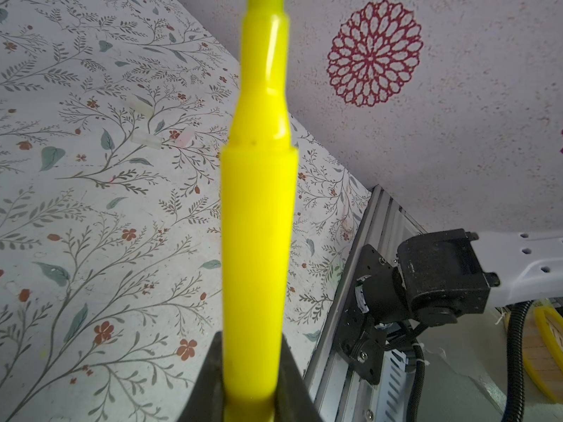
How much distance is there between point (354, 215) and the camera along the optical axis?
0.492 metres

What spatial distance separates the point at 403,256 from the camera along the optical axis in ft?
1.012

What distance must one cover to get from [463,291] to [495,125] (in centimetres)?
35.2

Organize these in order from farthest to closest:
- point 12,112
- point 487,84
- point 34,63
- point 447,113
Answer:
point 447,113 > point 487,84 > point 34,63 > point 12,112

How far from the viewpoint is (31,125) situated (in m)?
0.225

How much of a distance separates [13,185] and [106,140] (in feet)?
0.334

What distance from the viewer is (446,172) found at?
0.538 metres

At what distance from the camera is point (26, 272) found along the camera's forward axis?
173mm

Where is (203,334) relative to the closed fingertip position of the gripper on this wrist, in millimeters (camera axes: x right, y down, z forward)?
(-66, 67, 138)

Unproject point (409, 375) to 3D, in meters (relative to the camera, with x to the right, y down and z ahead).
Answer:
(0.176, 0.216, 0.362)

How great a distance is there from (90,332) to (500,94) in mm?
646

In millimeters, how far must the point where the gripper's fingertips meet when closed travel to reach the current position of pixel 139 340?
165

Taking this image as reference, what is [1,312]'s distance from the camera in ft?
0.506

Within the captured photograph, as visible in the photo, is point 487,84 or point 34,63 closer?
point 34,63

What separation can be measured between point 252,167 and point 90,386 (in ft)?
0.759

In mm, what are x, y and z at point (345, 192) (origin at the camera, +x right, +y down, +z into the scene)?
(127, -36, 513)

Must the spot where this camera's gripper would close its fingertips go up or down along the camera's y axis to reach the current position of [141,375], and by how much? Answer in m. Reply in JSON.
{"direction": "down", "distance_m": 0.081}

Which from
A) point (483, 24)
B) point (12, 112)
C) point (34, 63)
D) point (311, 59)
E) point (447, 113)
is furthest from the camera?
point (311, 59)

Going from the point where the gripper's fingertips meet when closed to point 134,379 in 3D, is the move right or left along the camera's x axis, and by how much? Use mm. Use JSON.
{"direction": "left", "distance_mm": 109}

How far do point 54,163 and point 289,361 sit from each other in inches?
11.75

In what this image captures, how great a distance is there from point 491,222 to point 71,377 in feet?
2.331

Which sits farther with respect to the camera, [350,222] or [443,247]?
[350,222]

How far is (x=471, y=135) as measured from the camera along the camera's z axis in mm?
489

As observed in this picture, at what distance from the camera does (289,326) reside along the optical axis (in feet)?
0.954

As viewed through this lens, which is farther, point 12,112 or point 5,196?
point 12,112

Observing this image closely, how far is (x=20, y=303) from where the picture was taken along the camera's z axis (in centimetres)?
16.3

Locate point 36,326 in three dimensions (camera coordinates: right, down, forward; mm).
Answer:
(-192, 85, 163)
